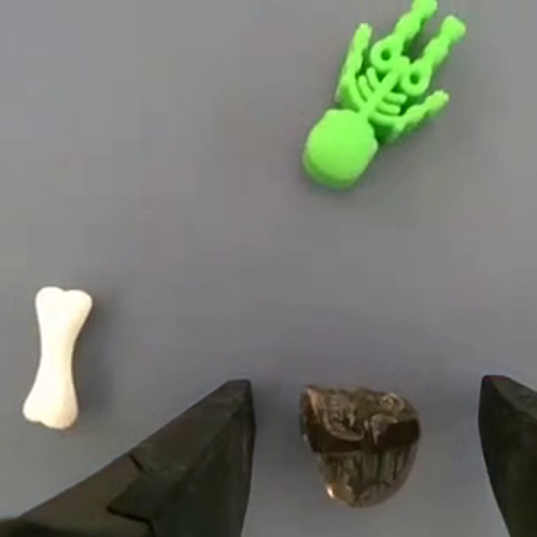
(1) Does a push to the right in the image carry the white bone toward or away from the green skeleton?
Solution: toward
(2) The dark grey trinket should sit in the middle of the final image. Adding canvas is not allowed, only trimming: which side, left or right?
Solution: left
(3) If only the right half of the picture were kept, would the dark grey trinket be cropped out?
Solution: no
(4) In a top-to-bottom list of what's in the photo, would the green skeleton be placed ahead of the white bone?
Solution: yes
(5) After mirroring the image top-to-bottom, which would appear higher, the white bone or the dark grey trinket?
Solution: the dark grey trinket
